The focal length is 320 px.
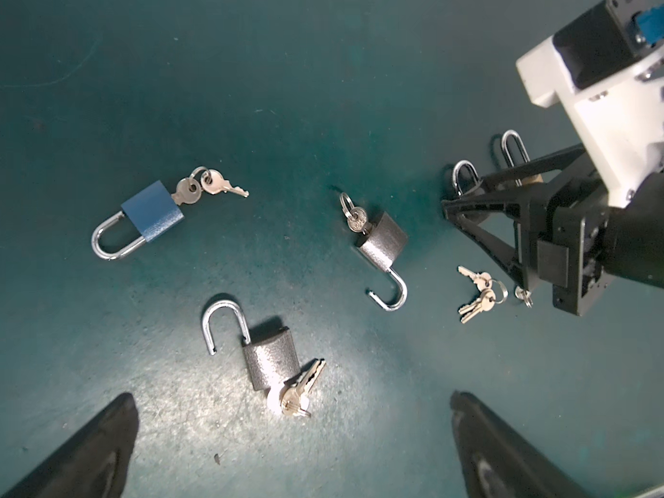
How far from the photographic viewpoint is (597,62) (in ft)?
0.531

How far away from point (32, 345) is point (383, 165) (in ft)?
0.794

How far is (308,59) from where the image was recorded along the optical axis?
21.8 cm

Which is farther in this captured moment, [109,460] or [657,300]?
[657,300]

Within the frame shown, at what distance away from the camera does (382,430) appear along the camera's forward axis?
0.855 feet

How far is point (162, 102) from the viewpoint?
0.176 meters

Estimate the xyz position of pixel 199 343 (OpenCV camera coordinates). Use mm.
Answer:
(-82, 54, 193)

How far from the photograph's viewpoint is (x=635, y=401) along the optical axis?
16.61 inches

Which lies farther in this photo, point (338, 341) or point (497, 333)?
point (497, 333)

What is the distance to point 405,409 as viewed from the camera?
270 millimetres

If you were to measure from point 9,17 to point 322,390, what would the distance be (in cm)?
27.3

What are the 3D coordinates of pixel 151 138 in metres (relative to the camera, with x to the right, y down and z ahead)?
(-0.105, -0.060, 0.174)

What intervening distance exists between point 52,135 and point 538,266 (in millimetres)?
281

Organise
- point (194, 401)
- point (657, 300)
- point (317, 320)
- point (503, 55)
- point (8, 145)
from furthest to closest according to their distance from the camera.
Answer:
1. point (657, 300)
2. point (503, 55)
3. point (317, 320)
4. point (194, 401)
5. point (8, 145)

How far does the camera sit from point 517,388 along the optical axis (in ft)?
1.084

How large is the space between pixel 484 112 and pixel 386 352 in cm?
21.2

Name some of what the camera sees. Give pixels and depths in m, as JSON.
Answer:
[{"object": "open-shackled grey padlock", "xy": [271, 361], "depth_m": 0.202}]

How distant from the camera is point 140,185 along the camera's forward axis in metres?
0.173
